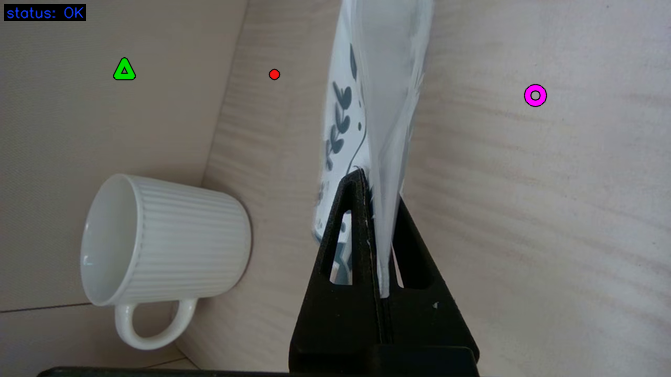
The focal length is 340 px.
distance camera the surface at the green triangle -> 29.1 cm
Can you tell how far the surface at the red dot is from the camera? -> 30.2 cm
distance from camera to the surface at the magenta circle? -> 18.2 cm
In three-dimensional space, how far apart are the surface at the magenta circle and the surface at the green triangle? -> 31.5 cm
